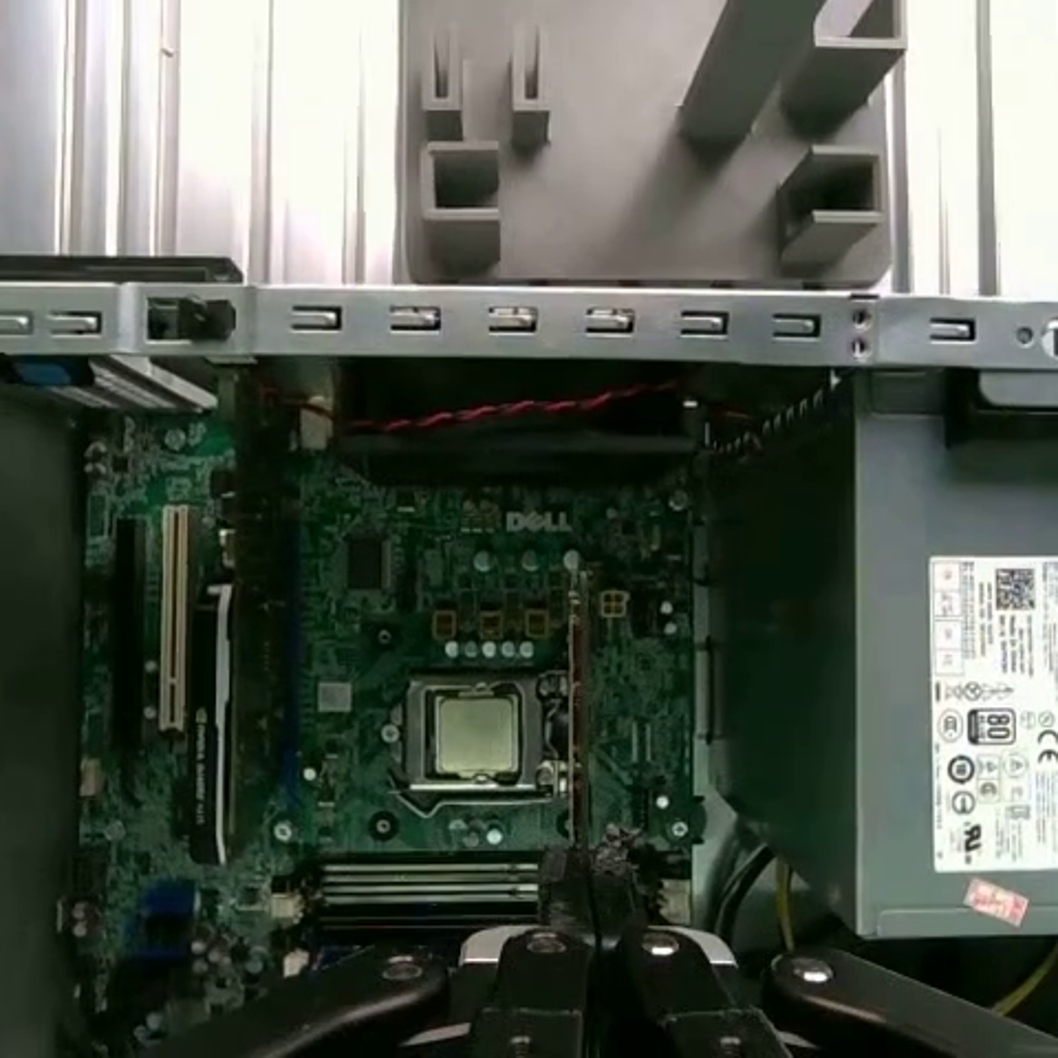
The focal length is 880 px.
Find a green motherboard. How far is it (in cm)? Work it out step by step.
Location: (477, 655)
Edges: (83, 715), (694, 733)
Span in the image = √((694 - 83)² + (733 - 715)²) = 611 px
Actual span ≈ 24.3 cm
Distance from the camera = focal length · actual span / span in the image = 880 · 24.3 / 611 = 35.0 cm
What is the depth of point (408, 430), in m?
0.209
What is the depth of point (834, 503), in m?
0.230
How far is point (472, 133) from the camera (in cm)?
36.7
